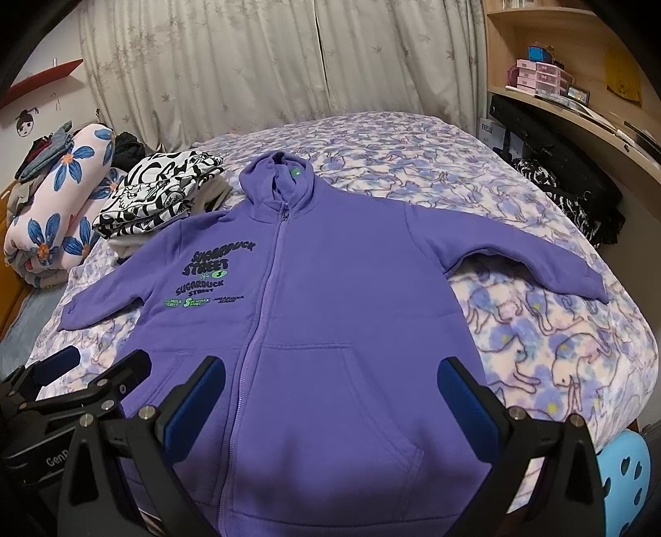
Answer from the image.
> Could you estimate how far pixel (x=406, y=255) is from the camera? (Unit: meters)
0.365 meters
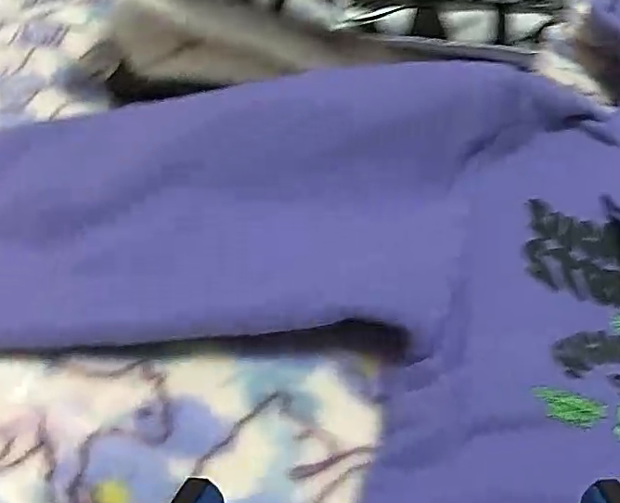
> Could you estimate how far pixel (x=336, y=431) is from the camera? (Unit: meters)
0.215 meters
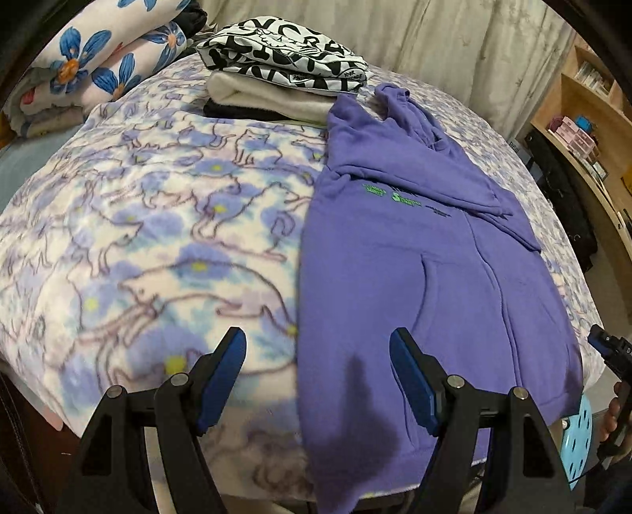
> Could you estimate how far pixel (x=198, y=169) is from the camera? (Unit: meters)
0.258 meters
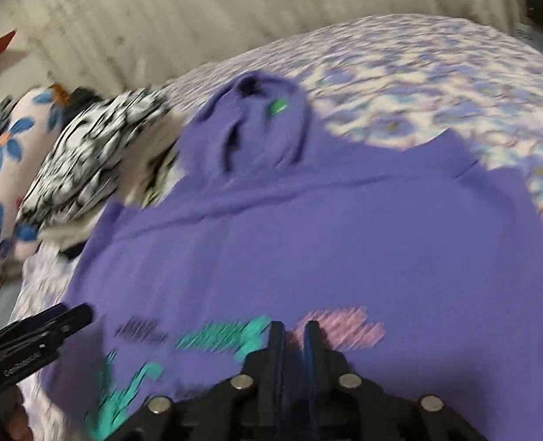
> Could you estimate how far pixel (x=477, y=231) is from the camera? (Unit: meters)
0.139 meters
